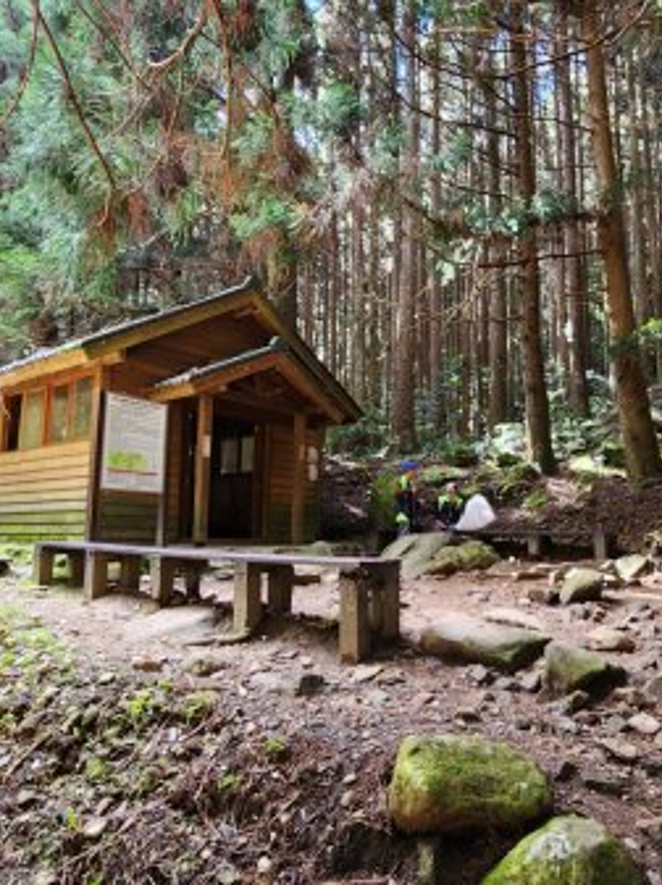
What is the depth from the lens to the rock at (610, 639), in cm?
452.7
